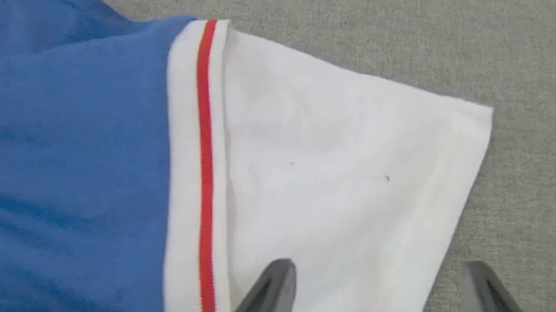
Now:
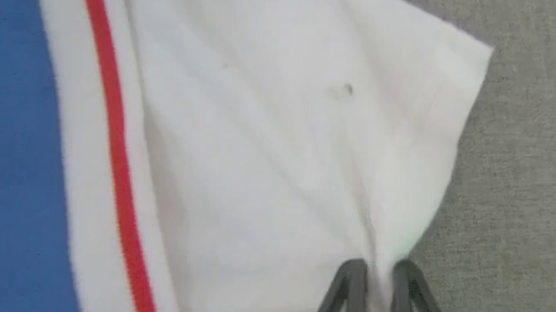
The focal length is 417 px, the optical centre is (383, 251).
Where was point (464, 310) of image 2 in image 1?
out of view
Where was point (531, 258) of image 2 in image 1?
out of view
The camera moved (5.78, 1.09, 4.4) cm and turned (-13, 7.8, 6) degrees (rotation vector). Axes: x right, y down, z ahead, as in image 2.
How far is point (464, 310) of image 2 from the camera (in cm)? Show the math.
Match in image 1: out of view, so can't triangulate
Depth ≈ 12.7 cm
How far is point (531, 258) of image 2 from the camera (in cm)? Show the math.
Match in image 1: out of view, so can't triangulate
Depth ≈ 13.5 cm
